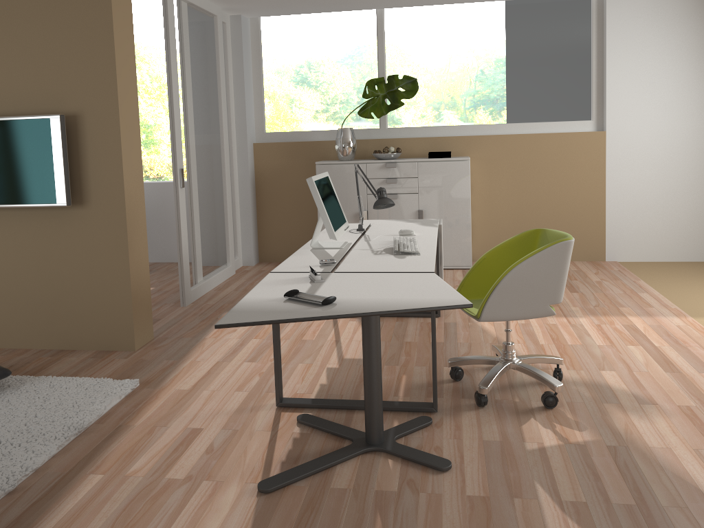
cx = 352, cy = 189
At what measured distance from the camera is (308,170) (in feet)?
21.2

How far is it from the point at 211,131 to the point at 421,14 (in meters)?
2.47

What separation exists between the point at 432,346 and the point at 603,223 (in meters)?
3.84

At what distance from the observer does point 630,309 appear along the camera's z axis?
4.47 metres

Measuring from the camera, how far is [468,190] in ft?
19.2

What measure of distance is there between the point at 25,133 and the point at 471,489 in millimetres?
3262

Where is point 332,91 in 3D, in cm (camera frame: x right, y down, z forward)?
(-21, -105, 646)

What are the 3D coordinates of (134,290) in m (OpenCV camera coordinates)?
(-1.42, 0.66, 3.94)

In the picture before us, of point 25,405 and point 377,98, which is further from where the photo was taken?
point 377,98

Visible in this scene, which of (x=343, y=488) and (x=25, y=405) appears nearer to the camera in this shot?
(x=343, y=488)

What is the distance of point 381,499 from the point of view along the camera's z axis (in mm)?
2241

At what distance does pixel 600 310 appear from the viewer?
4.46 m

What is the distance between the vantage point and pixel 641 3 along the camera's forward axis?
5.81 m

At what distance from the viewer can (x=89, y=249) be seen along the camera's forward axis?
392cm

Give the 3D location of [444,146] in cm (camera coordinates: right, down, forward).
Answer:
(95, -44, 622)

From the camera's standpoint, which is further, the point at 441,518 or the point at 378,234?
the point at 378,234

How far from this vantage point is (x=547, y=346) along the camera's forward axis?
376cm

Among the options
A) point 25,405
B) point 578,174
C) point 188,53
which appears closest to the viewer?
point 25,405

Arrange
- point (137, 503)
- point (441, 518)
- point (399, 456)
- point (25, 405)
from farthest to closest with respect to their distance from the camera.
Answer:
point (25, 405)
point (399, 456)
point (137, 503)
point (441, 518)

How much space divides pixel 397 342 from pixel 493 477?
1.60 meters

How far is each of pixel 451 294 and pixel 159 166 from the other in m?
11.9

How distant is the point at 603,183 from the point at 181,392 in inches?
179

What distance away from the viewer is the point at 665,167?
5915mm
